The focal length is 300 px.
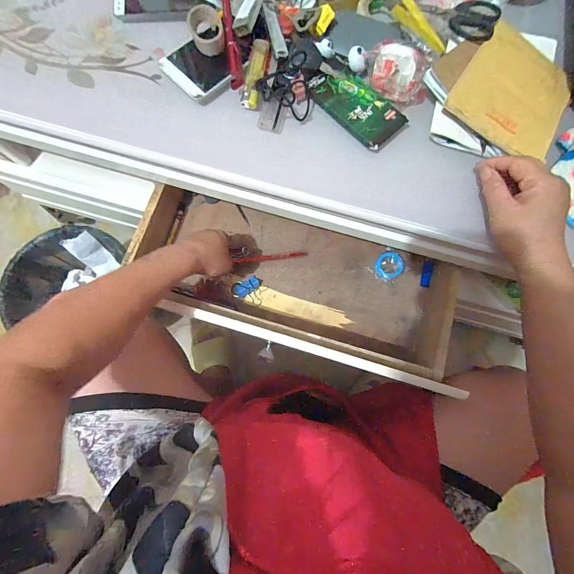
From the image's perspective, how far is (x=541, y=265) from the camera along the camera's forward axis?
28.4 cm

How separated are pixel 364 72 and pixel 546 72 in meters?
0.238

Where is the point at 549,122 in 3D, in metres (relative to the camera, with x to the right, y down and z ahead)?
(0.310, -0.194, 0.348)

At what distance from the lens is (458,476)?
38.9 cm

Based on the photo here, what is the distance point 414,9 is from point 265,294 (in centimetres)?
44.2

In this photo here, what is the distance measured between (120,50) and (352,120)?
30.6cm

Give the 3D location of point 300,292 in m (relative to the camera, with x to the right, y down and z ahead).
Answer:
(0.025, 0.009, 0.537)

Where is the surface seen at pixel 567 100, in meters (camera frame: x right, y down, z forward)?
(0.349, -0.233, 0.368)

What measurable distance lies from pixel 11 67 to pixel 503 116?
1.930 feet

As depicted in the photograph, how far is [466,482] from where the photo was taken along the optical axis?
38.5cm

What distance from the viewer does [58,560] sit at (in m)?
0.153

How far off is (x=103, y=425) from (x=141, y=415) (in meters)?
0.042

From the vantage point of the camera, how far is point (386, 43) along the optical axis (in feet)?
1.111

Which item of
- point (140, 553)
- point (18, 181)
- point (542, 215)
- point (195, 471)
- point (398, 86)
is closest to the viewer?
point (140, 553)

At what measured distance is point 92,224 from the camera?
82.9 centimetres

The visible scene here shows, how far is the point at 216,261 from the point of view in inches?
16.73

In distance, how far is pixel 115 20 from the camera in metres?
0.381

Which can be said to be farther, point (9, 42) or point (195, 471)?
point (9, 42)

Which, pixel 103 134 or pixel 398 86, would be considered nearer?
pixel 398 86

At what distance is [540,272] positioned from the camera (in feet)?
0.934

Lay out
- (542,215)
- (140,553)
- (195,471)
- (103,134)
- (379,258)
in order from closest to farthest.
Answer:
(140,553) < (195,471) < (542,215) < (103,134) < (379,258)

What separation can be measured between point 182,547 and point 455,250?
37.8cm
